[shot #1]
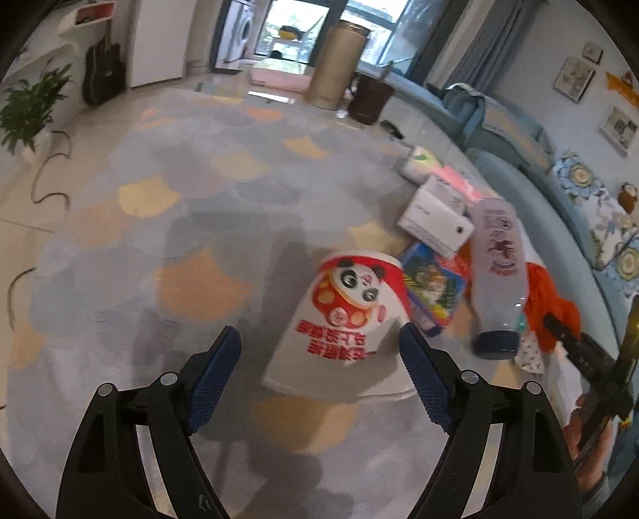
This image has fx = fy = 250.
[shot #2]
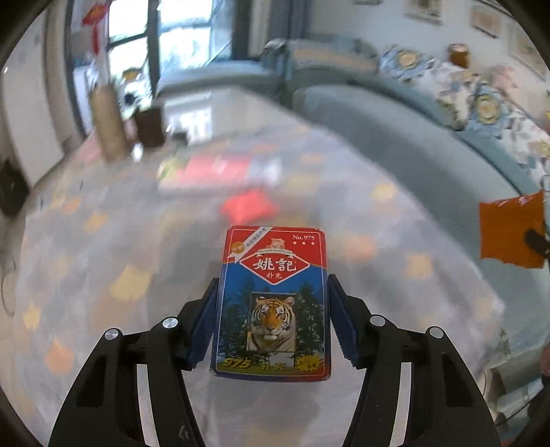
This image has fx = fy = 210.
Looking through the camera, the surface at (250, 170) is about 27.2 centimeters away.
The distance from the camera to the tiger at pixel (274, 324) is 9.3 centimeters.
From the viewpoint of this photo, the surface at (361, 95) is 80.2 centimeters away.
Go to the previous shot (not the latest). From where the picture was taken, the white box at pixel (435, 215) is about 17.4 centimeters away.
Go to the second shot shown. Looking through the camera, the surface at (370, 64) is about 97.1 centimeters away.
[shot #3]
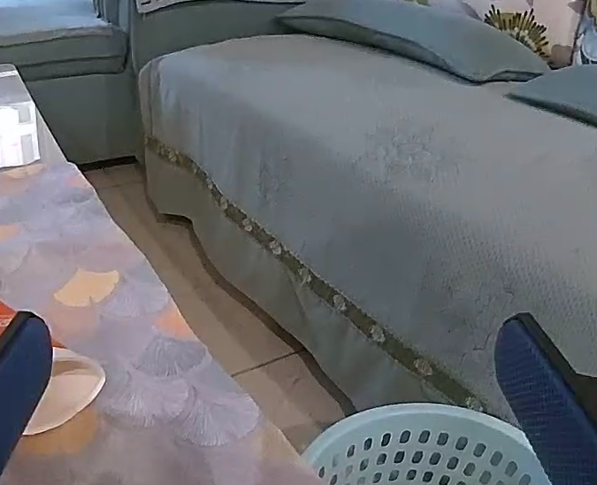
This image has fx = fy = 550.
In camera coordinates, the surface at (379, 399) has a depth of 74.4 centimeters.
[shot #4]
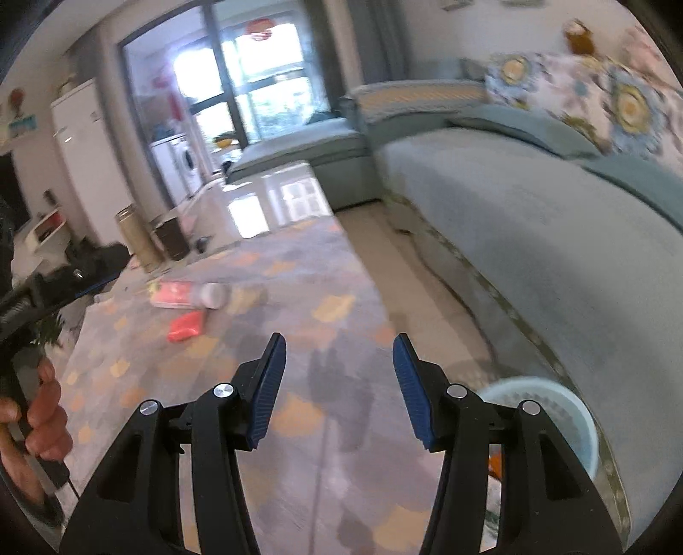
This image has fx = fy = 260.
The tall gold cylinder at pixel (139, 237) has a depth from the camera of 50.0 centimeters.
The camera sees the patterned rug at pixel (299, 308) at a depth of 34.6 centimeters.
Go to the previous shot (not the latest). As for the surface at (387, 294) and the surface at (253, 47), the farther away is the surface at (253, 47).
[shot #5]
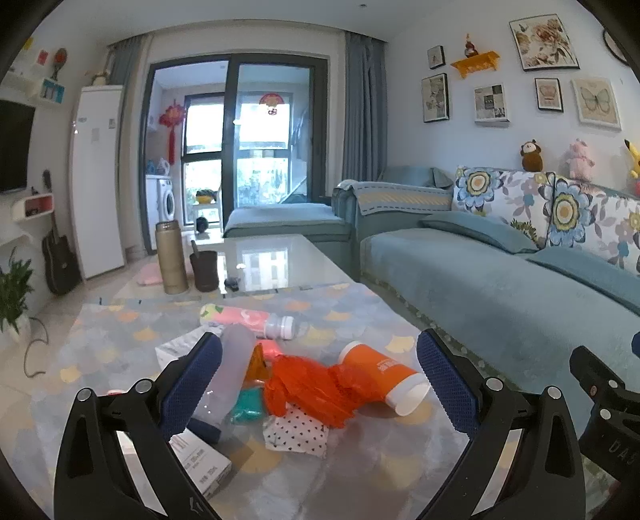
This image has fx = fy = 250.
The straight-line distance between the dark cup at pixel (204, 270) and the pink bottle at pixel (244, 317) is 24.6 centimeters.
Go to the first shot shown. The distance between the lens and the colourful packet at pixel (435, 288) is 17.3 centimeters.
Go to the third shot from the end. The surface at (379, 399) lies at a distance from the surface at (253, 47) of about 76.6 centimeters.
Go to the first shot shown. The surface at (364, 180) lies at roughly 26.4 centimeters from the camera.
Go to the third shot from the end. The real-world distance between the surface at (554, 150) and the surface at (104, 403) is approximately 61.8 centimeters.
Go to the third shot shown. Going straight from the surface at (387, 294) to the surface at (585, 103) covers 45.3 centimeters.
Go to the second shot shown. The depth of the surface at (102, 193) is 27.9 centimeters.
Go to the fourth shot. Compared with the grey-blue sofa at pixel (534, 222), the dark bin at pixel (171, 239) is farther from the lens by 17.2 centimeters.
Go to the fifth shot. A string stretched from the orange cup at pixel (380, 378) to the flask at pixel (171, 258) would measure 51.8 centimeters.
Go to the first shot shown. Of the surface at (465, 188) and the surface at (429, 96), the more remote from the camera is the surface at (429, 96).
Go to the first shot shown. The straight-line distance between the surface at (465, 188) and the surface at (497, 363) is 21.9 centimeters.
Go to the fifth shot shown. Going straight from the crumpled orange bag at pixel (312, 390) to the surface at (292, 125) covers 375.9 centimeters.
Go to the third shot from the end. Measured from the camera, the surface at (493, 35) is 98.1 centimeters away.
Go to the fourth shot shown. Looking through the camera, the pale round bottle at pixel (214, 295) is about 36.7 centimeters away.
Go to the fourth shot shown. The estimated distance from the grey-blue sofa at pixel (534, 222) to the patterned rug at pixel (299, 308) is 42.2 centimeters.
